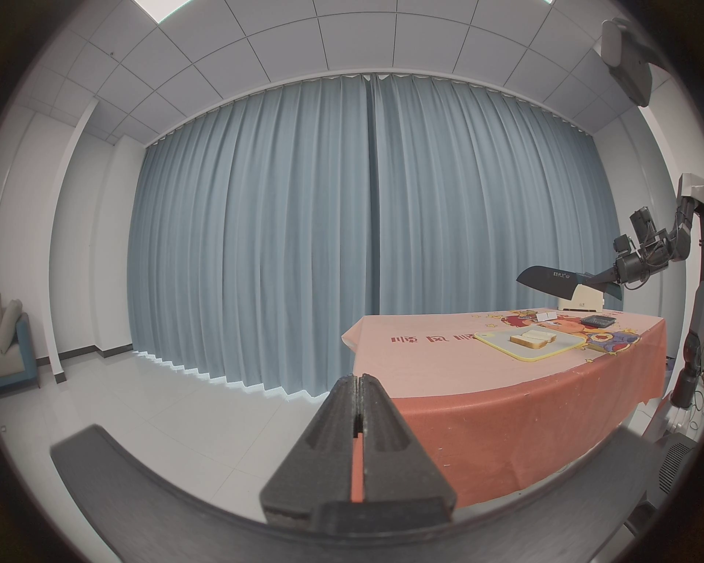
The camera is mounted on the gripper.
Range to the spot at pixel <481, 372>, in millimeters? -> 256mm
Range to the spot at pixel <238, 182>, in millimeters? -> 1345mm
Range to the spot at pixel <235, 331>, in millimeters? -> 1361mm
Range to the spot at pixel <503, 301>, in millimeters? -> 1197mm
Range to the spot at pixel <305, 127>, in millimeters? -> 1289mm
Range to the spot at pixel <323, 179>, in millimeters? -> 1288mm
